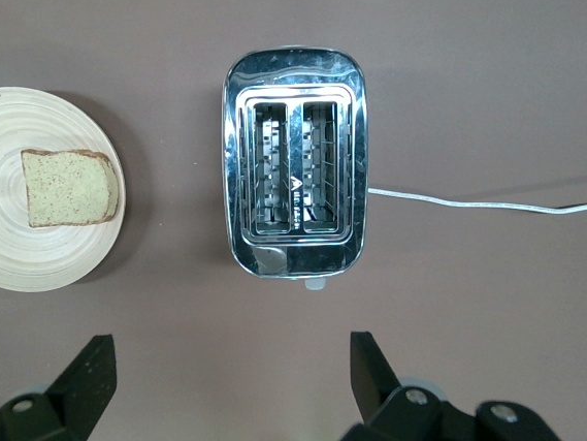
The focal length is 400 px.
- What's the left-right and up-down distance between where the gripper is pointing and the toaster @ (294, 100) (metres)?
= right 0.05, up 0.13
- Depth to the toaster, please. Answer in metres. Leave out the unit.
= 0.41
